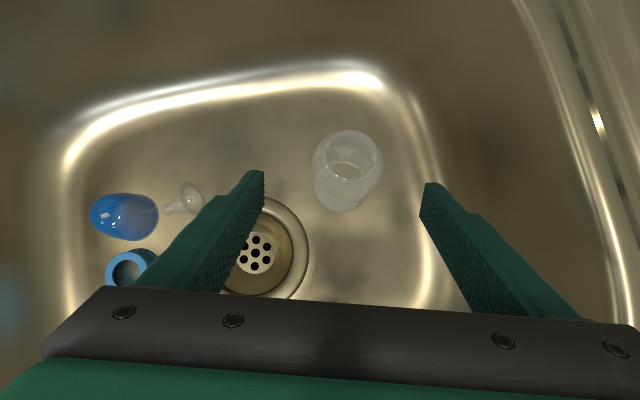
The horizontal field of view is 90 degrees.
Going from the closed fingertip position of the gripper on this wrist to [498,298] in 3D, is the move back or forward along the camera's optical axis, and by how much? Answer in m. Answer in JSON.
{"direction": "back", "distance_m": 0.097}

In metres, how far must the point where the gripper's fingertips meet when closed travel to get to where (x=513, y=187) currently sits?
0.125

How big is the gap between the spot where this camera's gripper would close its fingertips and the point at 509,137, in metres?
0.125

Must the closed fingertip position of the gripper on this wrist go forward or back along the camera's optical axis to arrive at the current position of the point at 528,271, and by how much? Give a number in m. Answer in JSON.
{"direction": "back", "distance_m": 0.093}

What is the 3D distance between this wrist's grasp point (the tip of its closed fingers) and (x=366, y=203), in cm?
12.2

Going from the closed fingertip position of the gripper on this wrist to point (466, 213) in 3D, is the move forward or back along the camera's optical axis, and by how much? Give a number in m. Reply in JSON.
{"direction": "back", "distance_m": 0.049}

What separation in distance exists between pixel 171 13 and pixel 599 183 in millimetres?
317

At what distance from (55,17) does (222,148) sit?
0.517ft

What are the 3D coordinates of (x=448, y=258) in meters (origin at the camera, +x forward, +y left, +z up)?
(0.157, -0.062, -0.028)

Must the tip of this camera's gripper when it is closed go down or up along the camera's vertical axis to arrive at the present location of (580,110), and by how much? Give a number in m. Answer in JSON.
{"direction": "up", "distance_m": 0.046}

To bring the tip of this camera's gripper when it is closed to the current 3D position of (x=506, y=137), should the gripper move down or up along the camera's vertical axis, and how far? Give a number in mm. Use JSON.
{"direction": "up", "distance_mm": 40}

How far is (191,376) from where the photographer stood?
0.057 metres

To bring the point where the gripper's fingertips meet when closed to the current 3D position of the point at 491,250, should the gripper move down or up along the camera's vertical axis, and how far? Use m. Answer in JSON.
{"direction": "down", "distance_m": 0.024}

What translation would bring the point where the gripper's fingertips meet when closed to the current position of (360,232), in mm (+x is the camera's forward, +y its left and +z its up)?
(113, -26, -36)

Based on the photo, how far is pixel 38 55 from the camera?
0.263 metres

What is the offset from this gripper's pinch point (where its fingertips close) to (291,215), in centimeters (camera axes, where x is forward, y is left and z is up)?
(11.5, 4.3, -1.9)

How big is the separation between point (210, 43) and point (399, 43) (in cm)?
17.4

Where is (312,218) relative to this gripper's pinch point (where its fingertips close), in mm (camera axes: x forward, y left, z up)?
(115, 22, -22)

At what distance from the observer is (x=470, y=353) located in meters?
0.066

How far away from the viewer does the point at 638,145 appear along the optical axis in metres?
0.175
